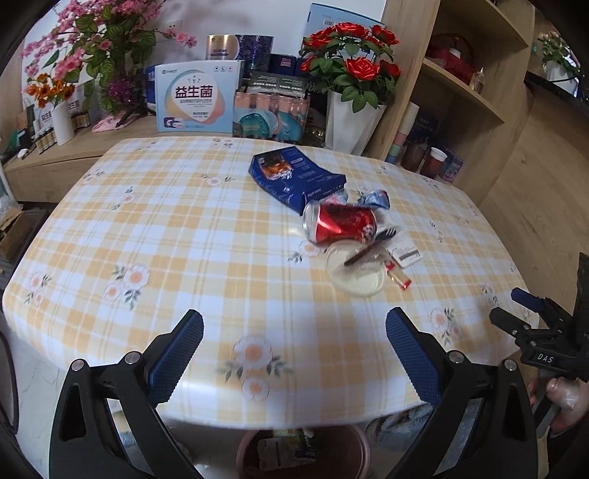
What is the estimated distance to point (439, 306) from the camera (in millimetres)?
292

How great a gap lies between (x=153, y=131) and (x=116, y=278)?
2.002 ft

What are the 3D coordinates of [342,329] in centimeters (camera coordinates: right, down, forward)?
(5.8, 9.9, 24.7)

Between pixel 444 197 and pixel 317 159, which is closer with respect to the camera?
pixel 317 159

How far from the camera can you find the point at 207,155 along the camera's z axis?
453 millimetres

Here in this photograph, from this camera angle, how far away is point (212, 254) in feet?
0.928

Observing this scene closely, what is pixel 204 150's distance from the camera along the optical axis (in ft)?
1.533

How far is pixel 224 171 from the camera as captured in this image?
41.8 centimetres

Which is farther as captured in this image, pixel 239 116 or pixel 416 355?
pixel 239 116

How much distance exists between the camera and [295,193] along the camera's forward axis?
0.361 m

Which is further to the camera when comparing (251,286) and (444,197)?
(444,197)

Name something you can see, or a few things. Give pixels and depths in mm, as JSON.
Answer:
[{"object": "yellow-checked table", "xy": [154, 228], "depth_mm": 291}]

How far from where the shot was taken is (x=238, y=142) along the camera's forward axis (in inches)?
20.52

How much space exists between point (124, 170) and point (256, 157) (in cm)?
30.1

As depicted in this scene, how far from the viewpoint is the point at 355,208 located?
30.9 centimetres

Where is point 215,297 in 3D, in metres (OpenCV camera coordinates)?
(-0.089, 0.060, 0.245)

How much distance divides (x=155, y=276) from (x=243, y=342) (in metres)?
0.138
